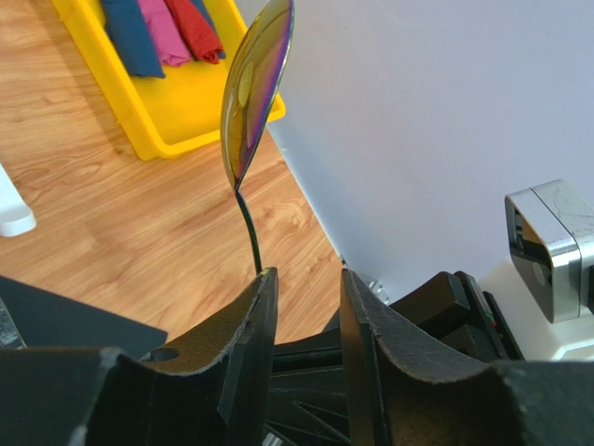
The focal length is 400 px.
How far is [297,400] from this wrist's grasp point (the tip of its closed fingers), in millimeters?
66

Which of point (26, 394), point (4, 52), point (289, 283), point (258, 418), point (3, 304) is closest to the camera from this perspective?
point (26, 394)

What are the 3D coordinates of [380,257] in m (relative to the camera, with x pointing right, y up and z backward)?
(0.153, -0.063, -0.735)

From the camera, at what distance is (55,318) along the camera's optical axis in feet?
1.247

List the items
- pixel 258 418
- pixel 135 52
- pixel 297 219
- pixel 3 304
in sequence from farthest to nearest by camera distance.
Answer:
pixel 297 219
pixel 135 52
pixel 3 304
pixel 258 418

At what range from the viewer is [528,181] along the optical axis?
56.0 centimetres

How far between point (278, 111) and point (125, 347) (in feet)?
1.262

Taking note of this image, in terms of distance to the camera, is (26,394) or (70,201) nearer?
(26,394)

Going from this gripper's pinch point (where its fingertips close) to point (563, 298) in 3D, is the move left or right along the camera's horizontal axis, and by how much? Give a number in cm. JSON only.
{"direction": "right", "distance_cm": 9.1}

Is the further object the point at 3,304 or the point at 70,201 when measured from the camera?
the point at 70,201

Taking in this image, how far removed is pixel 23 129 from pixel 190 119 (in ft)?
0.667

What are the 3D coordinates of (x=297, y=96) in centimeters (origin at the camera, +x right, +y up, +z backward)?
(0.1, 20.8, -66.7)

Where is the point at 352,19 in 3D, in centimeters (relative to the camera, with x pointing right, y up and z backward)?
(8.1, 29.3, -57.7)

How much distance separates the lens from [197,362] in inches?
2.56

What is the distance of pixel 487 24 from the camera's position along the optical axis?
0.503m

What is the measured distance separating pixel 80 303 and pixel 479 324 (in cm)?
37.4

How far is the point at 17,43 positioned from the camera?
0.423 m

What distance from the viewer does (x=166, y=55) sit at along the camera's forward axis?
526 mm

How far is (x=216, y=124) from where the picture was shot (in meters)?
0.589

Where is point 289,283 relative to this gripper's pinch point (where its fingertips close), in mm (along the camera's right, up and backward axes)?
(-16, -72, -466)

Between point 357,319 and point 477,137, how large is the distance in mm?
552

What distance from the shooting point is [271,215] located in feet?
2.055

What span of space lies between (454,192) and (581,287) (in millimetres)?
510

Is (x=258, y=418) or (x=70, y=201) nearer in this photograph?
(x=258, y=418)

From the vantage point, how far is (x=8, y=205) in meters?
0.360

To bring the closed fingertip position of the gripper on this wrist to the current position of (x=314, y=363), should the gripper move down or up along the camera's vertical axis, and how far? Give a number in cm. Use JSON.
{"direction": "down", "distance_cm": 4.4}

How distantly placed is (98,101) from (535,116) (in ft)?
1.797
